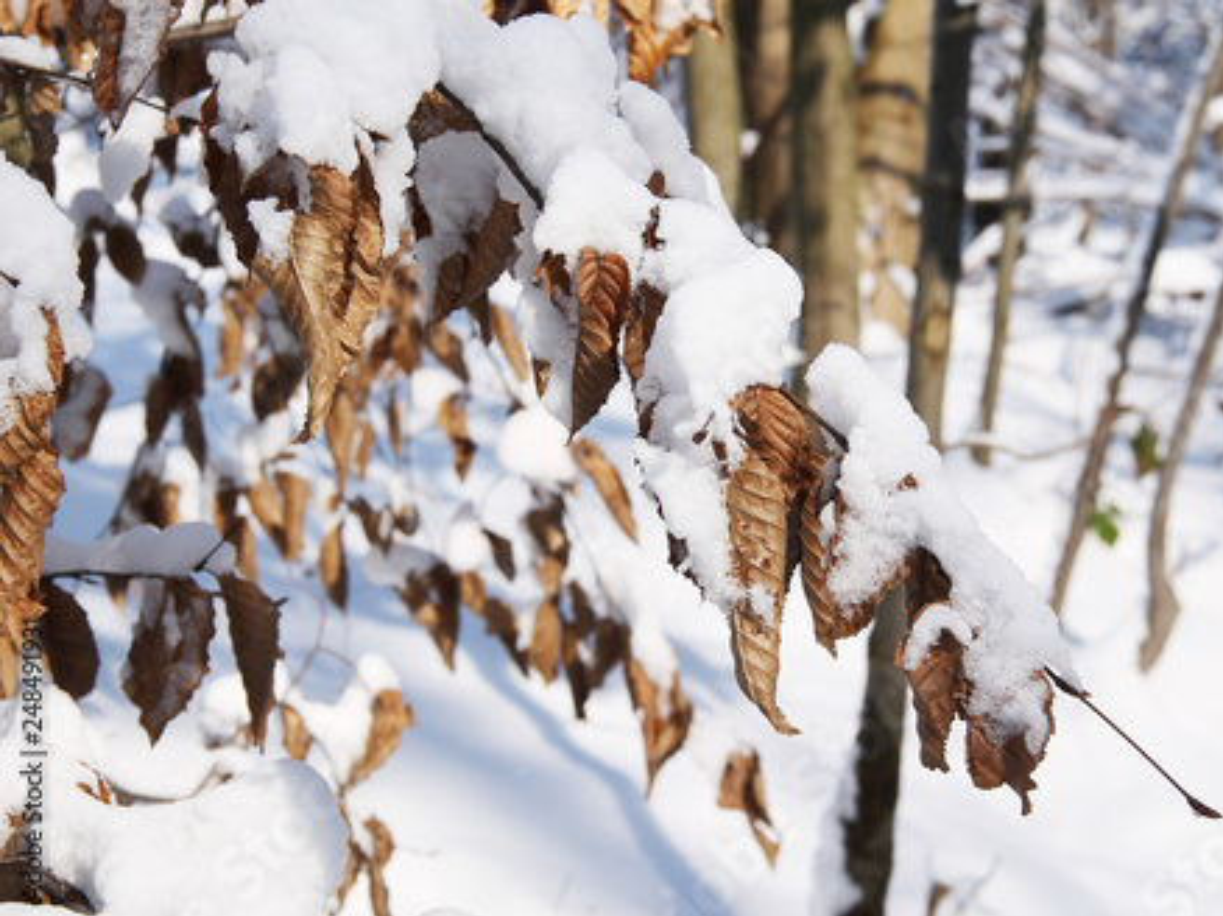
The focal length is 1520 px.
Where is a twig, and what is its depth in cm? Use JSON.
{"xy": [1157, 766], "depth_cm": 43.0}
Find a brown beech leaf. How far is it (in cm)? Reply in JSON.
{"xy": [330, 277], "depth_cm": 42.8}
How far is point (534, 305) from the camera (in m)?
0.479
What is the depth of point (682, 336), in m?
0.434
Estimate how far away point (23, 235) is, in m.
0.445
